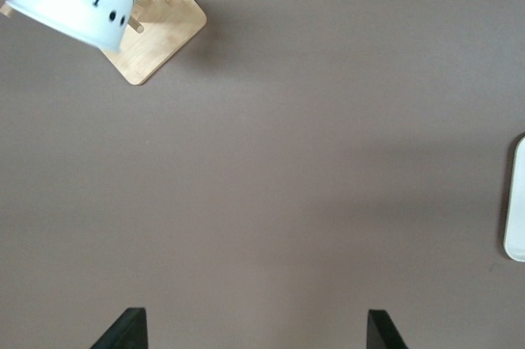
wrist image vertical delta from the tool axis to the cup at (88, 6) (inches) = up 7.8
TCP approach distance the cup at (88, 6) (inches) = 6.3
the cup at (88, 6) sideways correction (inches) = left 5.9
